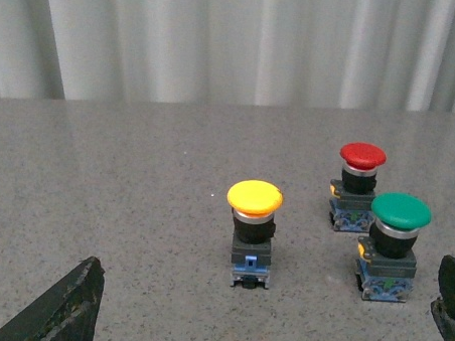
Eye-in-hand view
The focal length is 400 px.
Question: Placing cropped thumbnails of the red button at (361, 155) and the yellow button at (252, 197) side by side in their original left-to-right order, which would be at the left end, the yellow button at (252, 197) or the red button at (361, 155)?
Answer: The yellow button

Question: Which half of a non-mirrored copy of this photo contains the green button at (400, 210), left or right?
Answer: Right

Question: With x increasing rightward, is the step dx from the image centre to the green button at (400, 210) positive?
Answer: Yes

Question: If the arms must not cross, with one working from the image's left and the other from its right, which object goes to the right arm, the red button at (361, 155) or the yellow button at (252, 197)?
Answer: The red button

